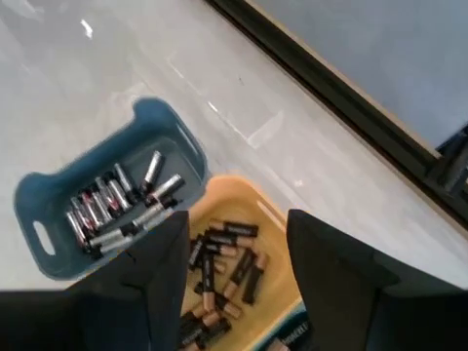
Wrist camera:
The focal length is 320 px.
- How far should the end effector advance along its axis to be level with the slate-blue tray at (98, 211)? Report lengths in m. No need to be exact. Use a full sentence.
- The fingertips would draw even with the slate-blue tray at (98, 211) after a forward move of 0.17 metres.
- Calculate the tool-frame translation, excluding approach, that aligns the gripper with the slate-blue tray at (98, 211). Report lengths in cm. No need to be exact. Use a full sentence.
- The sideways and vertical offset from the gripper's axis to the slate-blue tray at (98, 211) is 12 centimetres to the left and 8 centimetres down.
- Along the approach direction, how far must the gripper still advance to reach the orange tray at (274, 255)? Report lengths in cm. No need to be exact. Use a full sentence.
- Along the tool axis, the orange tray at (274, 255) sits beyond the tool tip by 13 centimetres.
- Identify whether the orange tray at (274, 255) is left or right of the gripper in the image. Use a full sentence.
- Compared with the jaws, the orange tray at (274, 255) is off to the right.
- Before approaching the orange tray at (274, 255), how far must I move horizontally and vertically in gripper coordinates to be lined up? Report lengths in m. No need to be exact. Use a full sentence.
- The in-plane displacement from the gripper axis to the orange tray at (274, 255) amounts to 0.04 metres to the right and 0.10 metres down.
